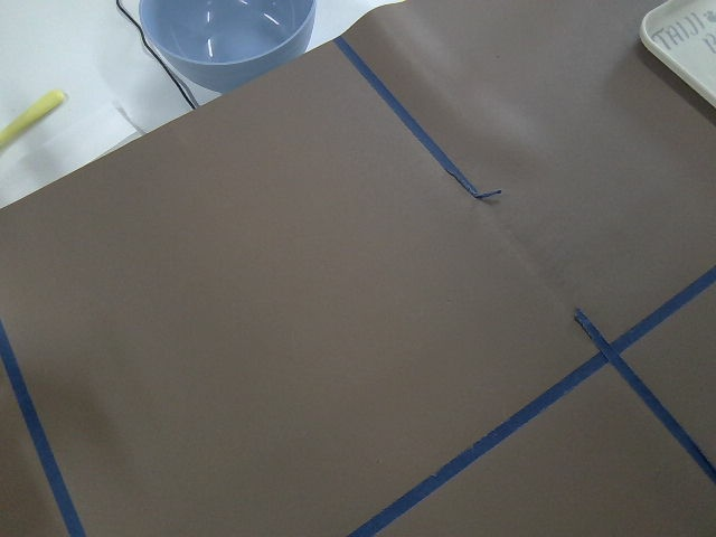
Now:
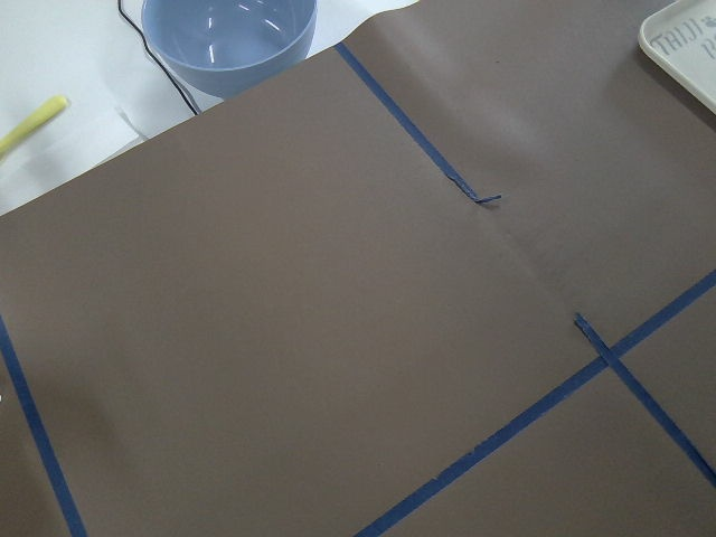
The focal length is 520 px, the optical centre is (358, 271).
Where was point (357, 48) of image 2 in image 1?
[356, 42]
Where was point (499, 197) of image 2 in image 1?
[499, 192]
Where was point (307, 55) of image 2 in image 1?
[306, 49]
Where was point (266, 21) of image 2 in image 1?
[265, 15]
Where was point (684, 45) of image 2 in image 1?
[685, 39]
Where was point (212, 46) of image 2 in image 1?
[210, 40]
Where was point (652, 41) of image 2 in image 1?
[654, 36]
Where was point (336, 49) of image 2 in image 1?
[335, 43]
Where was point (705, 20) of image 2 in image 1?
[707, 15]
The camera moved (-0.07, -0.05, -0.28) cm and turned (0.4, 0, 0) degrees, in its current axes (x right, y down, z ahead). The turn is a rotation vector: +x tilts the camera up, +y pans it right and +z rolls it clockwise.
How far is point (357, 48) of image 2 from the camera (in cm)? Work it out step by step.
In image 1: (356, 42)
Lens distortion: small
Without the rotation = (356, 42) rotated by (-0.4, 0, 0) degrees = (356, 46)
Disparity in y = 46 - 48 = -2 px, too small to triangulate
Depth ~ 53.7 cm
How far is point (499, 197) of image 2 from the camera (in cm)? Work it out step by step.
In image 1: (499, 192)
Lens distortion: small
Without the rotation = (499, 192) rotated by (-0.4, 0, 0) degrees = (499, 196)
Disparity in y = 196 - 197 = -1 px, too small to triangulate
Depth ~ 46.5 cm
